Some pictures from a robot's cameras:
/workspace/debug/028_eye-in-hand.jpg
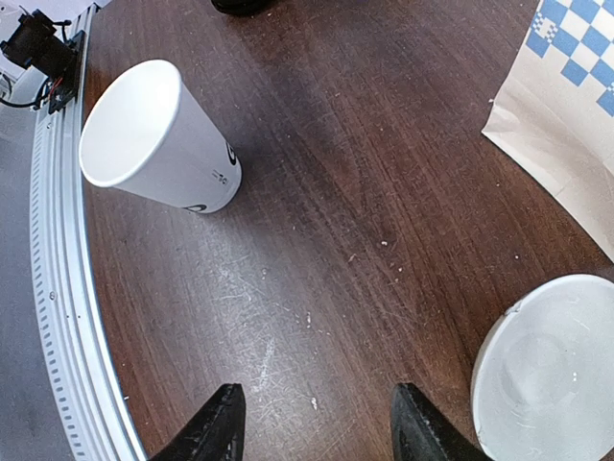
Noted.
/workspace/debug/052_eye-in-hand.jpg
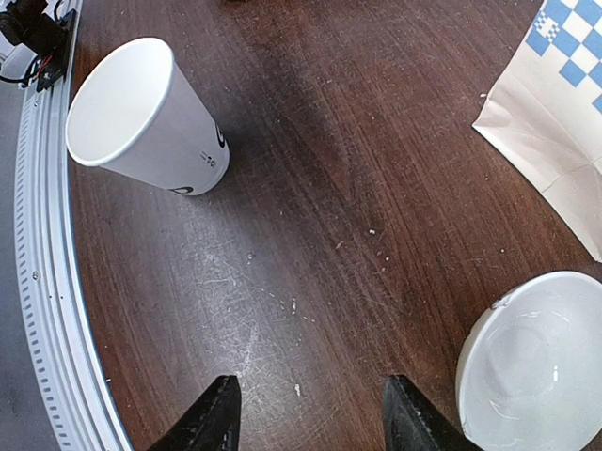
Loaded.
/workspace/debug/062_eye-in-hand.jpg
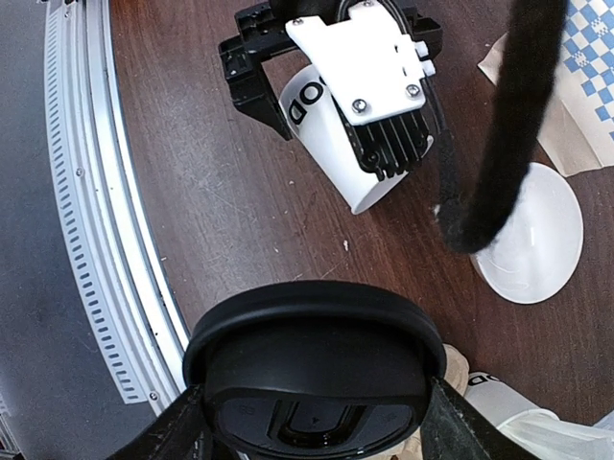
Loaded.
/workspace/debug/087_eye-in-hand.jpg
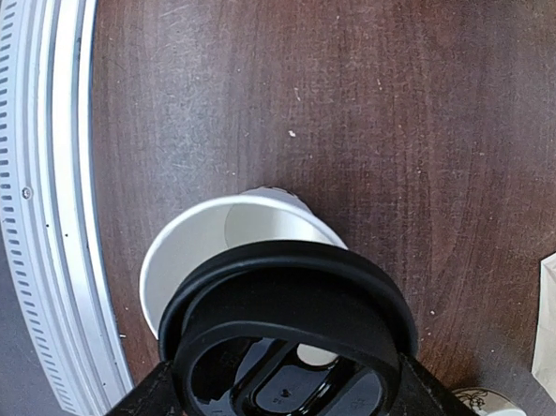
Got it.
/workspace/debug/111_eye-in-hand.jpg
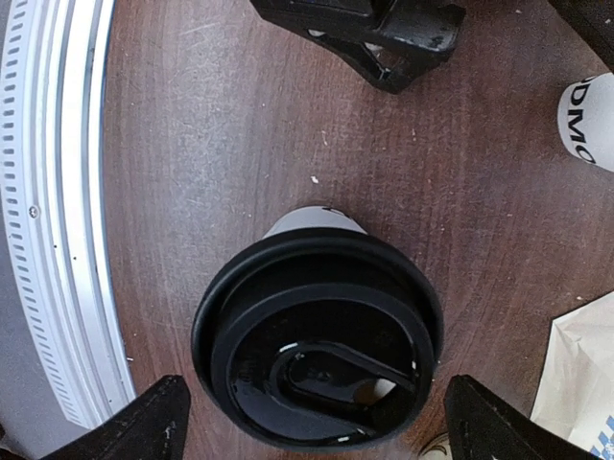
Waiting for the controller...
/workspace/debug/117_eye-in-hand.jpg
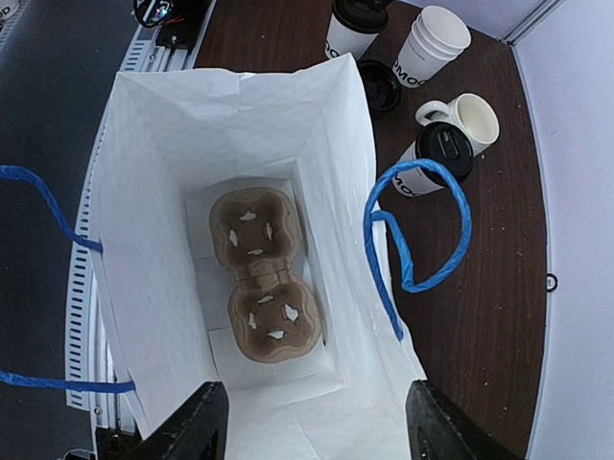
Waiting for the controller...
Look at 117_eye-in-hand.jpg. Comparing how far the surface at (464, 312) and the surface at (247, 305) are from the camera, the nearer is the surface at (247, 305).
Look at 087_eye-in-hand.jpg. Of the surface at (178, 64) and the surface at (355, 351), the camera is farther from the surface at (178, 64).
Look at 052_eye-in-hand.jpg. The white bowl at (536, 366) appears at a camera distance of 6.4 inches.
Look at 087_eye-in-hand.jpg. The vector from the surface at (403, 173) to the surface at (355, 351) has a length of 6.6 inches.
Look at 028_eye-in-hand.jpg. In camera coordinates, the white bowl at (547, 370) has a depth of 6.4 inches.
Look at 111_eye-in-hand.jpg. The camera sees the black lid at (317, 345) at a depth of 3.6 inches.
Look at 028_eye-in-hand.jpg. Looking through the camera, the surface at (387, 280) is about 8.6 inches away.
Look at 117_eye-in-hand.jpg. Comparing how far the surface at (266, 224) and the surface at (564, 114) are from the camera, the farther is the surface at (564, 114).
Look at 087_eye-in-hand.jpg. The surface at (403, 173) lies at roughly 8.3 inches from the camera.
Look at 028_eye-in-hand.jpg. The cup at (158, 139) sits 6.0 inches from the camera.
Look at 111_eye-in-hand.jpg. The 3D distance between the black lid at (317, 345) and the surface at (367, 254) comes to 1.2 inches.
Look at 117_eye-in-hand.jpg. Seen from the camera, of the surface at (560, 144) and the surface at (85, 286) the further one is the surface at (560, 144).
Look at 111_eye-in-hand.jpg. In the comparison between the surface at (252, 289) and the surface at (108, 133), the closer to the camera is the surface at (252, 289).
